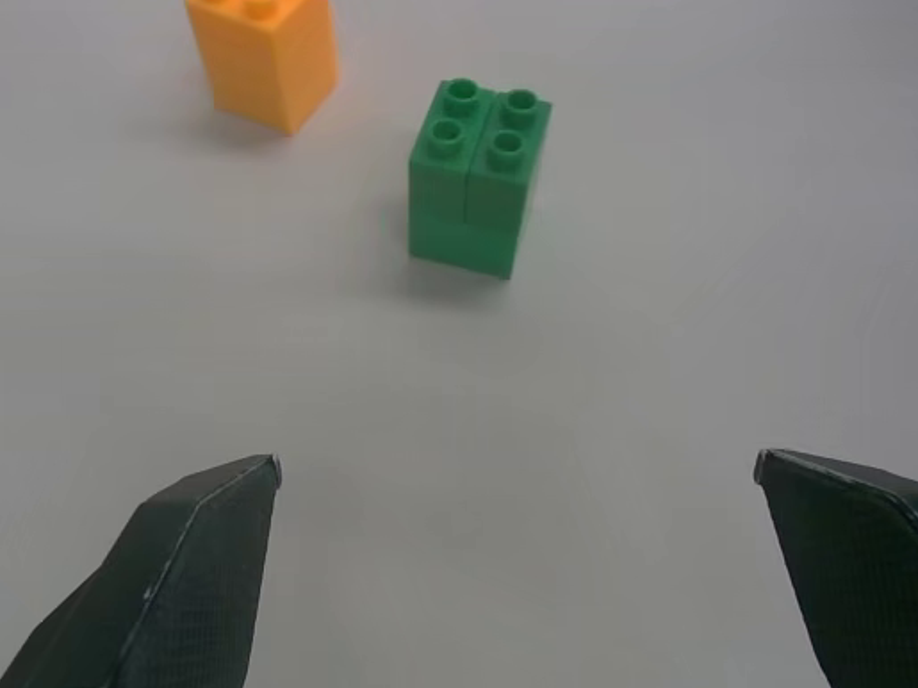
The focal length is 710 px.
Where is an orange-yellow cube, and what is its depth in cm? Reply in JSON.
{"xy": [262, 59], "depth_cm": 20.4}
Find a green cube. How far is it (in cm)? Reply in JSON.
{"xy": [476, 177], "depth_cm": 17.3}
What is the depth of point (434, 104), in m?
0.18
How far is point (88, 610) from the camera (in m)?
0.06
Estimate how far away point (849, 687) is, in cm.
7.8
